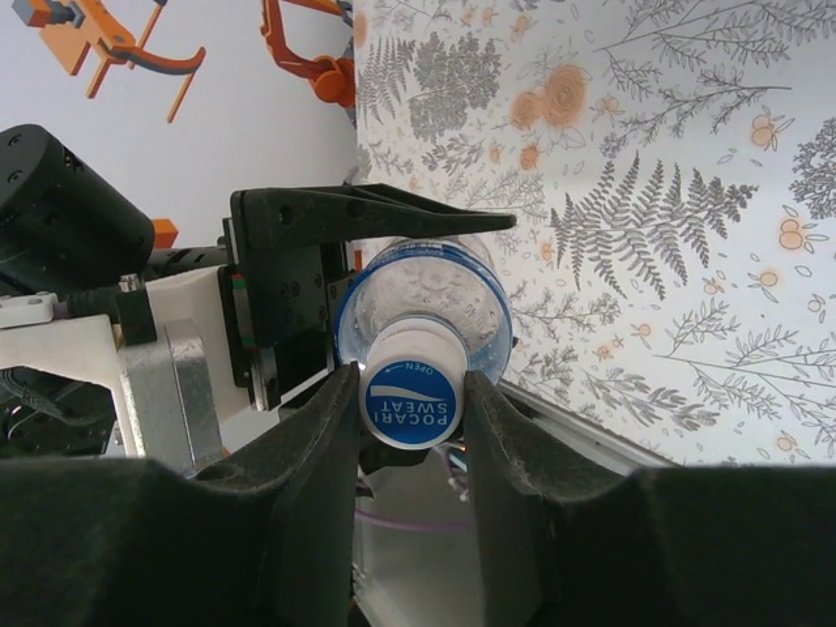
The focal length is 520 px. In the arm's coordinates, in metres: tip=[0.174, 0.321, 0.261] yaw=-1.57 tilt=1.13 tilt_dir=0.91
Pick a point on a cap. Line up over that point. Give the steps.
Cap: at (412, 409)
Going straight down, the gripper lands at: (817, 284)
Offset right in the picture ≈ 0.012 m (as if seen from straight overhead; perspective puts the point's pixel left of the landing spot)
Offset up in the picture ≈ -0.003 m
Picture right, in the arm's axes = (cos(yaw), sin(yaw)) = (cos(-1.57), sin(-1.57)) = (0.001, -1.000)
Picture up, in the arm's axes = (-sin(yaw), cos(yaw)) = (1.000, 0.001)
Move = offset right · picture right + offset up · picture up = 0.012 · (0.001, -1.000) + (-0.003) · (1.000, 0.001) = (-0.003, -0.012) m
Goal = tip + move = (0.174, 0.321) + (-0.003, -0.012) = (0.171, 0.309) m
Length of the move = √((-0.003)² + (-0.012)²) = 0.012 m
Lined up before moving (within 0.02 m)? 0.012 < 0.02, so yes
